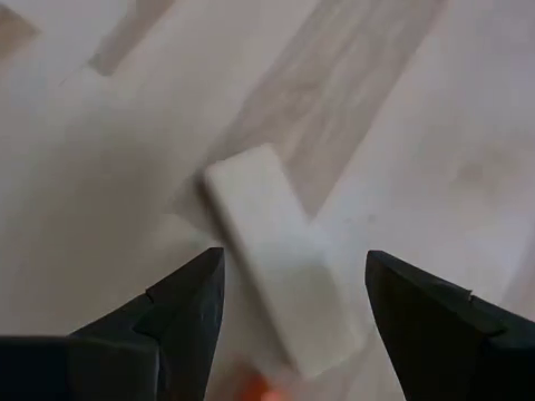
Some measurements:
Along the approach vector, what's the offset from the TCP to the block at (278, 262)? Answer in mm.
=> 19 mm.
